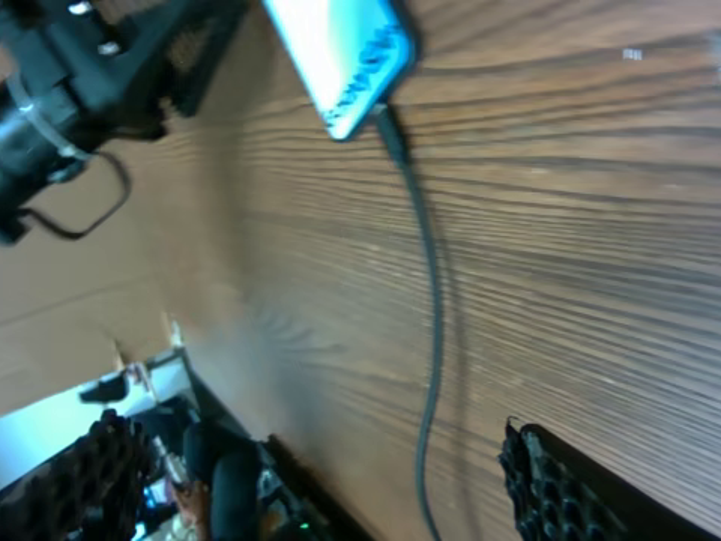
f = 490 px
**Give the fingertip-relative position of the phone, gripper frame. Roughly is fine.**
Roughly 0 cm to the right, 7 cm up and 15 cm forward.

